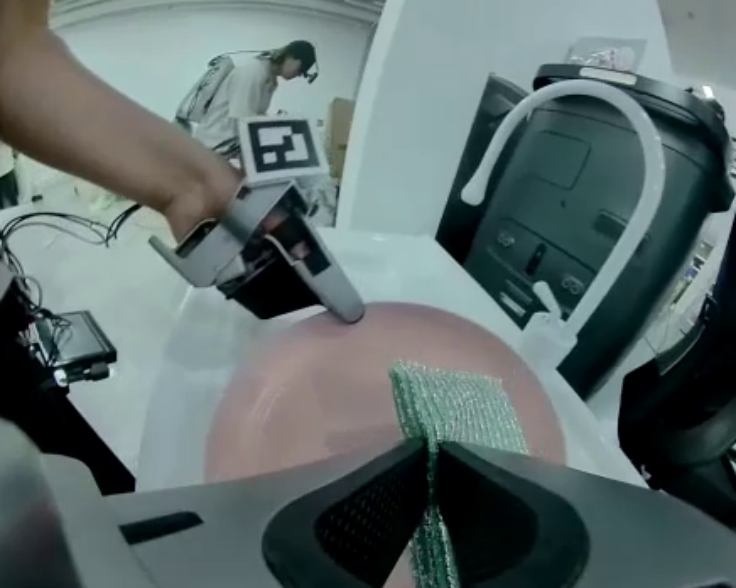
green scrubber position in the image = (x=465, y=406)
